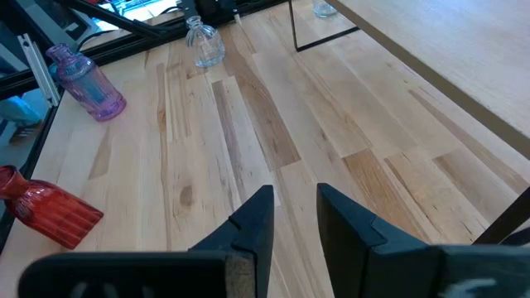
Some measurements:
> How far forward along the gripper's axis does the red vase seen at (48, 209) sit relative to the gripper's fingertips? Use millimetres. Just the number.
157
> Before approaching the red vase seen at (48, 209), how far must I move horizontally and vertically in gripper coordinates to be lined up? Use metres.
left by 0.257; down by 0.111
